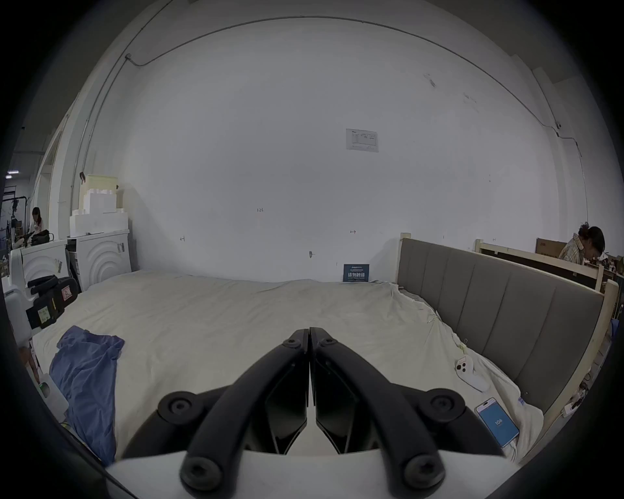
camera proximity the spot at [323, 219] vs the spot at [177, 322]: The spot at [177, 322]
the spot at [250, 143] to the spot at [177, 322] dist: 45.1 in
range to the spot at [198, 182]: 44.2 in
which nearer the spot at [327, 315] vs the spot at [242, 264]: The spot at [327, 315]
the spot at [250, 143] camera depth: 42.8 in
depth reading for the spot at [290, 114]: 41.5 in
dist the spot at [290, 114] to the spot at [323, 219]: 31.2 in
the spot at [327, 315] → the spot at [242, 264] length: 29.4 in
